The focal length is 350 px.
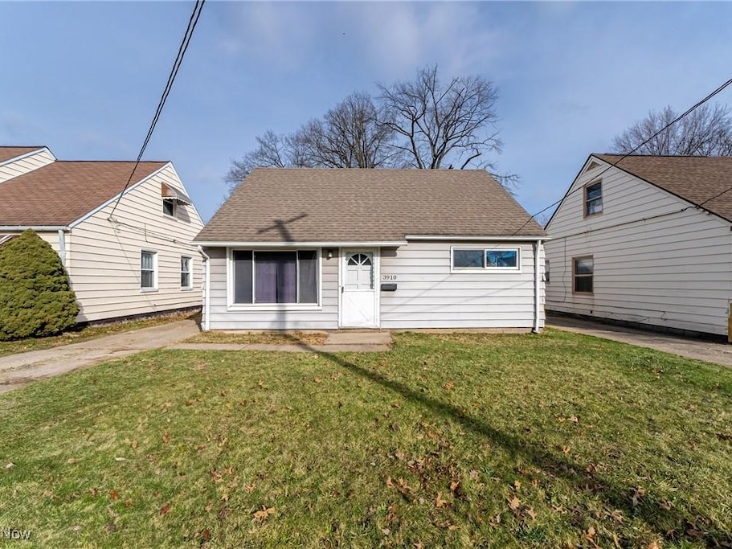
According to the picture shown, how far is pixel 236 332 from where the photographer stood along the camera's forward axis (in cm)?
919

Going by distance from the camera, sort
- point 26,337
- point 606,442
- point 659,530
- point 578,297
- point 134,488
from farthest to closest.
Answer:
point 578,297 > point 26,337 > point 606,442 > point 134,488 > point 659,530

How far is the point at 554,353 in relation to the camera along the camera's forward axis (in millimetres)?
6840

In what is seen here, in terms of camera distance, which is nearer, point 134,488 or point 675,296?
point 134,488

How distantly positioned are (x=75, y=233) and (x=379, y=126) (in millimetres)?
21349

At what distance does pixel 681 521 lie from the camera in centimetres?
226

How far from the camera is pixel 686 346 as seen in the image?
7.68 m

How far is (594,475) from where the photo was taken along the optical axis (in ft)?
9.05

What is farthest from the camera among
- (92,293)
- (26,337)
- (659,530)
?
(92,293)

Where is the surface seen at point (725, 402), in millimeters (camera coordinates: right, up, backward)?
(4428, -1572, -4201)

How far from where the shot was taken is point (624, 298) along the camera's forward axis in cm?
1127

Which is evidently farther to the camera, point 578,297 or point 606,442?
point 578,297

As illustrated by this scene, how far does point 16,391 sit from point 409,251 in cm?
778

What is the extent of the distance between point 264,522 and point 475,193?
11033 millimetres

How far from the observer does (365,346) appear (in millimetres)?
7568

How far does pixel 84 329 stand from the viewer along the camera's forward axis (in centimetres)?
1015

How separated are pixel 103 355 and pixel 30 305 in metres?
3.33

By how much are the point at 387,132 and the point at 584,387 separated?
25007 mm

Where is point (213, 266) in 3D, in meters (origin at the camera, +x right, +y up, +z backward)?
(-4.01, 0.22, -9.18)

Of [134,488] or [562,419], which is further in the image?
[562,419]

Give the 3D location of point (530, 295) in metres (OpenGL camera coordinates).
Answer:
(4.54, -0.57, -9.46)

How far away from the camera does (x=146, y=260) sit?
13.2 m

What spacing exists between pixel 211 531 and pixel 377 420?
1896mm
